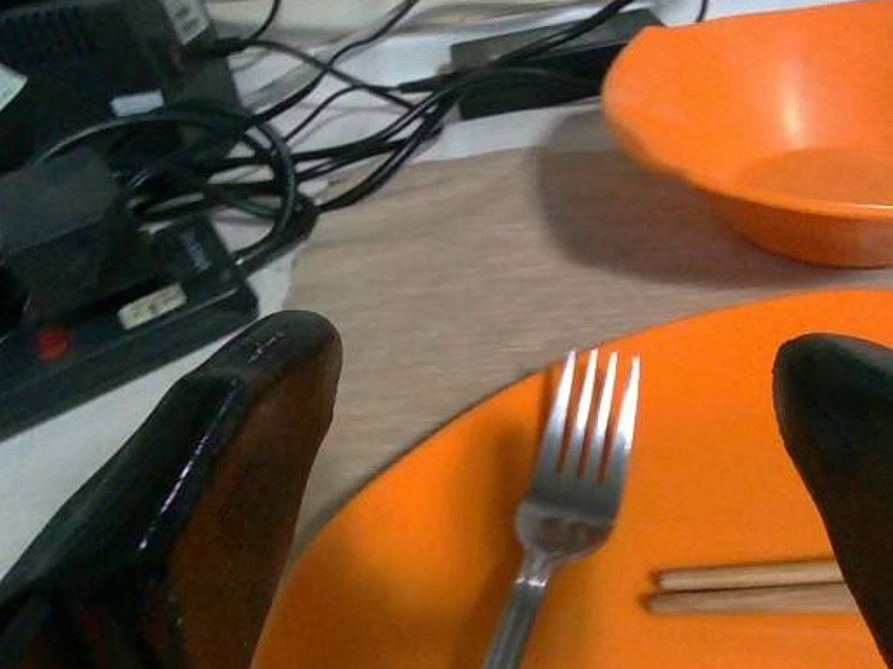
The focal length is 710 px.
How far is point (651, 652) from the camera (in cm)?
15.8
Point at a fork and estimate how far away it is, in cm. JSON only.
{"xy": [548, 505], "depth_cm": 18.5}
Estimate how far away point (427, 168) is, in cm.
38.3
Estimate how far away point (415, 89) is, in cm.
44.1
